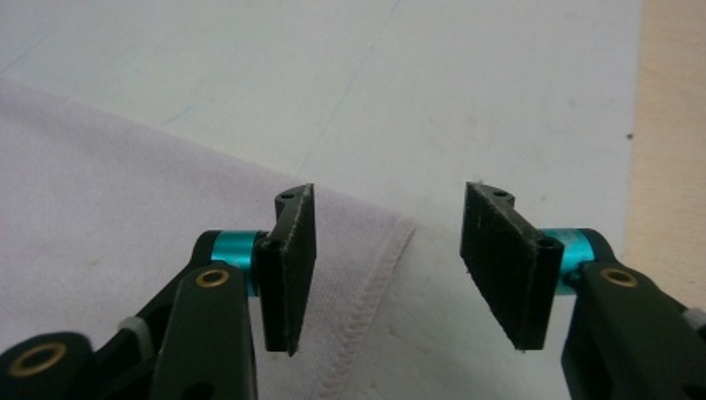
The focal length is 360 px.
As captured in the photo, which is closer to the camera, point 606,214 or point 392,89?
point 606,214

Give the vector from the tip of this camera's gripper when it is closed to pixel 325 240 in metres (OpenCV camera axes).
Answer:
(-0.019, 0.009, 0.023)

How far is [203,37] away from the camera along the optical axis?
0.210 metres

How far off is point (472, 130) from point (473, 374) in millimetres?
96

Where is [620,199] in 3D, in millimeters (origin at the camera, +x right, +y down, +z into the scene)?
(100, 0, 135)

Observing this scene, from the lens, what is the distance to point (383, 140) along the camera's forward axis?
0.158m

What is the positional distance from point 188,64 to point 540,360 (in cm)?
21.2

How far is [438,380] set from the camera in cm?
10.9

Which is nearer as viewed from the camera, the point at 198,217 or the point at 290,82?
the point at 198,217

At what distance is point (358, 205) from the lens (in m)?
0.142

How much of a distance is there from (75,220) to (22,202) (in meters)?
0.031

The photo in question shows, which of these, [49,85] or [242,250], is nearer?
[242,250]

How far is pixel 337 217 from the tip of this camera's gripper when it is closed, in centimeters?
3.2

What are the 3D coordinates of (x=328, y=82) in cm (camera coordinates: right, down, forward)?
(-1.2, -5.8, 18.0)

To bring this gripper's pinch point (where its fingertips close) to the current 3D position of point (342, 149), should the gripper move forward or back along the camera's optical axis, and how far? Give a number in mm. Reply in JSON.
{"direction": "forward", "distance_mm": 45}

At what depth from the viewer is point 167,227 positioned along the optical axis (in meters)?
0.145

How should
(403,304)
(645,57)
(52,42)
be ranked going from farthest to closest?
(52,42), (645,57), (403,304)

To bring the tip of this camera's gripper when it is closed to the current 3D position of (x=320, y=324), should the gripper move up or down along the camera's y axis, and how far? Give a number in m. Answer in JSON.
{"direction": "down", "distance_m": 0.035}

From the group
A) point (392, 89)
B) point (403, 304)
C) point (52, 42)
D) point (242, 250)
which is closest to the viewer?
point (242, 250)

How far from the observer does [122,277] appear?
0.445 feet

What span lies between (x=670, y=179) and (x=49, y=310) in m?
0.257

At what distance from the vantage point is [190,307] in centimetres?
5.9

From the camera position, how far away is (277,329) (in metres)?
0.073

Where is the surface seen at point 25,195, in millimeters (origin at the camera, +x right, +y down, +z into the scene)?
(-146, -2, 160)

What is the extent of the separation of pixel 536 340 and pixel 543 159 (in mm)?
96

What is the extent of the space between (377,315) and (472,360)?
3.2 centimetres

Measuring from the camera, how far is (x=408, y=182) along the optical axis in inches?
5.74
